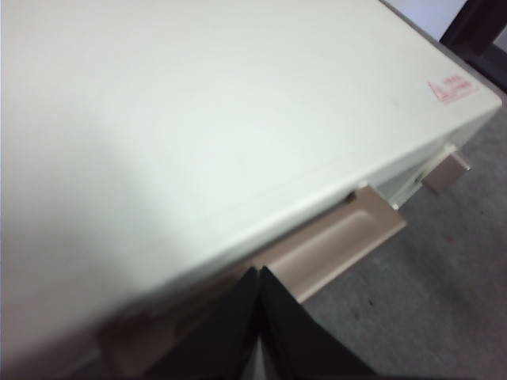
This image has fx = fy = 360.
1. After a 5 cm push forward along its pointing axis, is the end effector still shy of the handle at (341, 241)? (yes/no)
no
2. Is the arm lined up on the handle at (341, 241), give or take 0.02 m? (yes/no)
no
